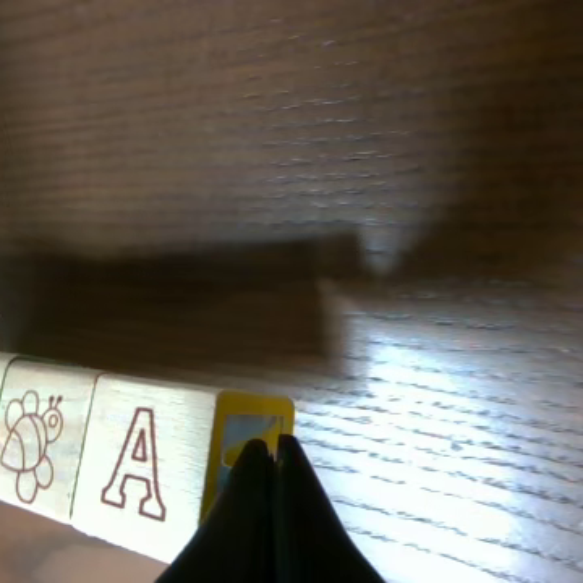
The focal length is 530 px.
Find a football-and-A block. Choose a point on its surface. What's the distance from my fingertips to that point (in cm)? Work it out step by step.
Where the fingertips would meet: pixel (256, 482), depth ~ 9.5 cm
Football-and-A block: pixel (102, 447), depth ~ 10.5 cm
Forward = object depth - fingertip depth = 10.5 - 9.5 = 1.0 cm
Right of the fingertips ~ -3.1 cm
Down from the fingertips ~ -0.3 cm
Total distance = sqrt(forward**2 + right**2 + down**2) = sqrt(1.0**2 + (-3.1)**2 + (-0.3)**2) = 3.3 cm
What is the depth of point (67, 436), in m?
0.11
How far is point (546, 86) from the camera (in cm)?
9.5
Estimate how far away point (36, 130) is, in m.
0.15
